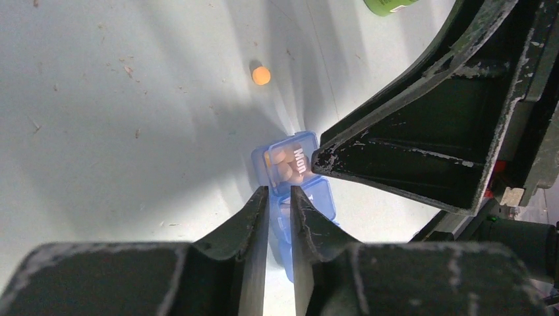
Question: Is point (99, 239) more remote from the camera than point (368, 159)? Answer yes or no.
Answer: No

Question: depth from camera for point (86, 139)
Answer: In camera coordinates, point (86, 139) has a depth of 119 mm.

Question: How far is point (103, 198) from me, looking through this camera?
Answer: The distance between the lens and point (103, 198) is 122 mm.

